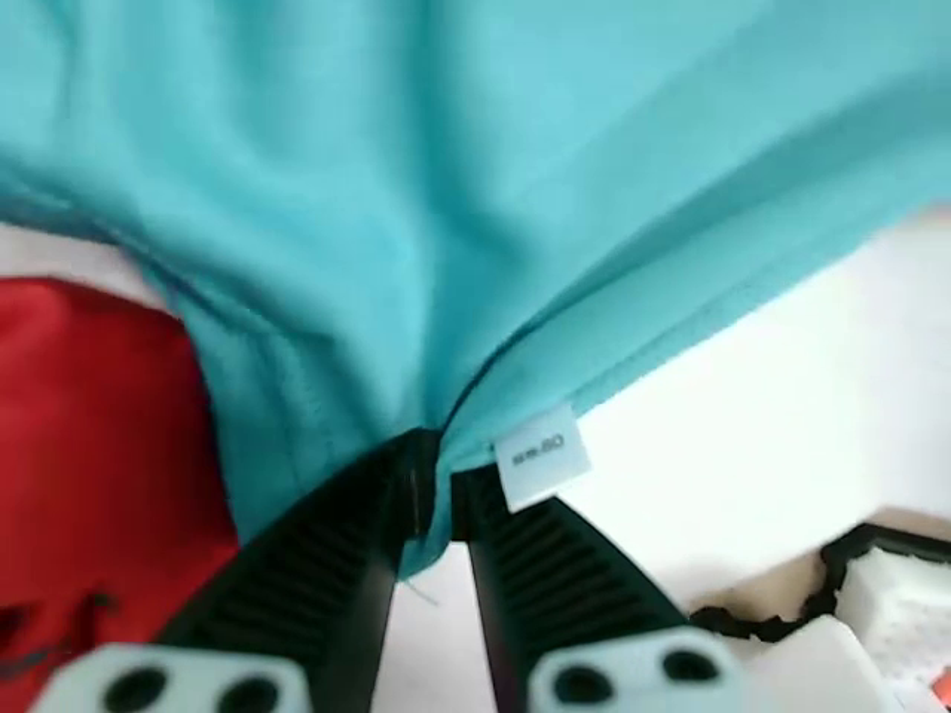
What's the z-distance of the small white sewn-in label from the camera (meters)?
0.115

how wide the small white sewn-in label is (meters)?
0.015

